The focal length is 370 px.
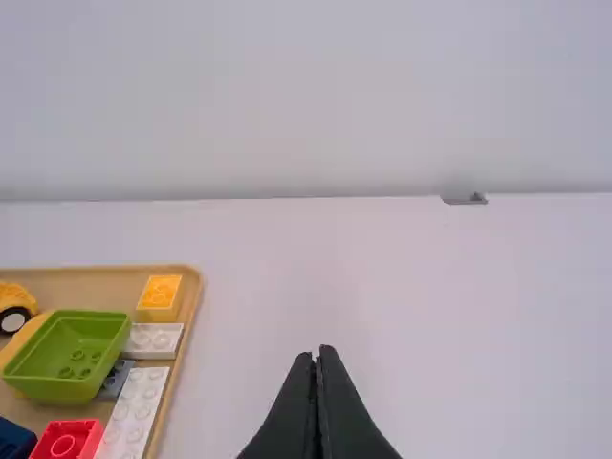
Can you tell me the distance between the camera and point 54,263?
0.429m

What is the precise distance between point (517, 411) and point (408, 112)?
40.1cm

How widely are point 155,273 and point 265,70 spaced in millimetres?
298

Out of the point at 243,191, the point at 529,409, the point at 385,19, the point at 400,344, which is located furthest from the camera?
the point at 243,191

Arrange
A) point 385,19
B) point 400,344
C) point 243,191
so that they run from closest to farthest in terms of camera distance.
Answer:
point 400,344 → point 385,19 → point 243,191

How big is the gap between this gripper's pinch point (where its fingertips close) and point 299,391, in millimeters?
25

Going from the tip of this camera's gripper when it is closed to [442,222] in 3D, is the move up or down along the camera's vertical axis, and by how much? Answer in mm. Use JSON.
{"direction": "up", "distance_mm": 49}

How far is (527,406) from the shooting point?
285mm

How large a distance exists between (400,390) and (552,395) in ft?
0.397

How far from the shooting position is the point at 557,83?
524 millimetres

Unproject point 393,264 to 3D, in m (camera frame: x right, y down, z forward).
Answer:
(0.092, 0.036, 0.433)

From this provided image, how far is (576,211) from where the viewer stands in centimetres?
54.1

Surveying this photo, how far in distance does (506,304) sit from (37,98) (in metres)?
0.636

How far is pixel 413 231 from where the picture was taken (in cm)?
49.2

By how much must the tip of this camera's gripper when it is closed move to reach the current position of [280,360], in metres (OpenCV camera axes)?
(-0.029, 0.075, 0.224)

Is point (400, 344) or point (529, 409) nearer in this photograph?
point (529, 409)

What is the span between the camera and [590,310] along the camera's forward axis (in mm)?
373

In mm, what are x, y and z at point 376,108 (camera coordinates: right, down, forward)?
(88, -178, 531)

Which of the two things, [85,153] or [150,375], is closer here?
[150,375]

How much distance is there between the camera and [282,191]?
1.948 feet

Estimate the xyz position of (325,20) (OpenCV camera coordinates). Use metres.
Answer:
(0.014, -0.268, 0.468)

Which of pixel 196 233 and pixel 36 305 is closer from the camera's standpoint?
pixel 36 305

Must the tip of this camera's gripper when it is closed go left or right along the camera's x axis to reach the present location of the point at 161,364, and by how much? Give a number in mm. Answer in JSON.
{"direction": "left", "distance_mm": 127}

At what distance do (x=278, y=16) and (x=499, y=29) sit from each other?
28.7 cm

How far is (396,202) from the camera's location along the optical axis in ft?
1.839

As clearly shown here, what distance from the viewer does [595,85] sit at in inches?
20.80

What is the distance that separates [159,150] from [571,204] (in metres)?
0.621
